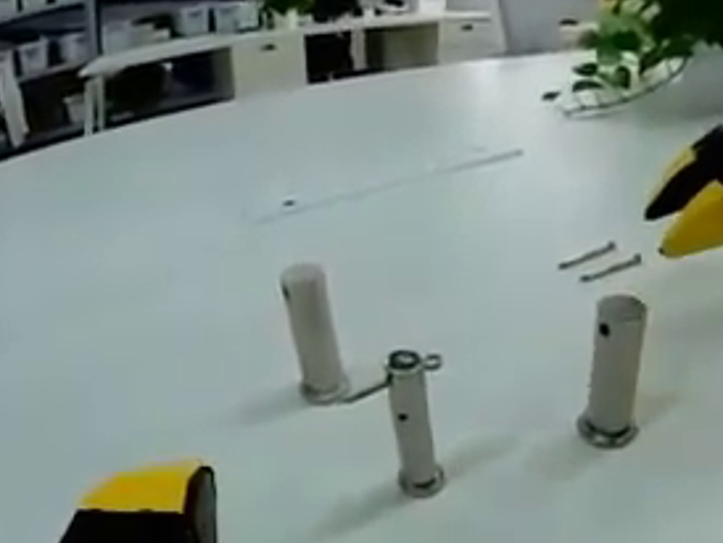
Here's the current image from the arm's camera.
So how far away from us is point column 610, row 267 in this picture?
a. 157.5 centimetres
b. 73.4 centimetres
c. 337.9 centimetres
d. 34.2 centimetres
d
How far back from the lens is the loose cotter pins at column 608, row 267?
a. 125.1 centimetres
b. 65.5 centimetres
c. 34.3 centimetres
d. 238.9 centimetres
c
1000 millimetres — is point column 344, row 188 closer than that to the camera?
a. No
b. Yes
b
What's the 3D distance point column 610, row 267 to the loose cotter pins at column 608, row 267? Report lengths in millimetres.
2 millimetres
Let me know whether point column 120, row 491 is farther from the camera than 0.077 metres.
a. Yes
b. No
a
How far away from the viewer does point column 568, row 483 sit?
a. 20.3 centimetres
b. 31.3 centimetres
a
